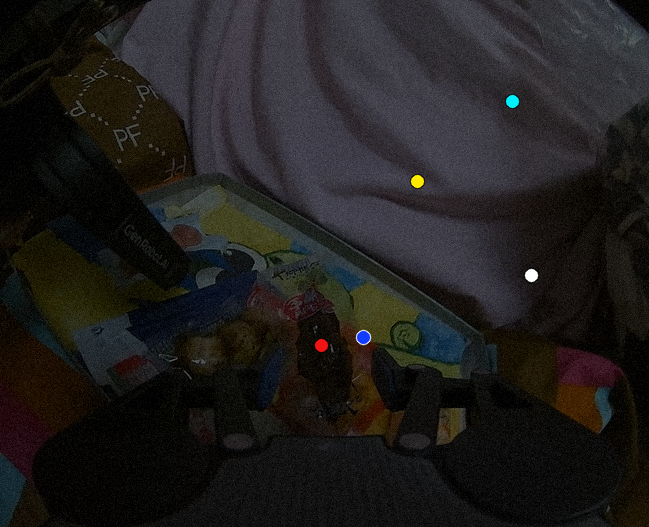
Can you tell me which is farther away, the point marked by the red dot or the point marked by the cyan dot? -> The point marked by the cyan dot.
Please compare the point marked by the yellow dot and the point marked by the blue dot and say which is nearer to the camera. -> The point marked by the blue dot.
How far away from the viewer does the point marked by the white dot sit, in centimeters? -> 35.1 cm.
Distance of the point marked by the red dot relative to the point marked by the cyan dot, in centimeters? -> 40.4 cm.
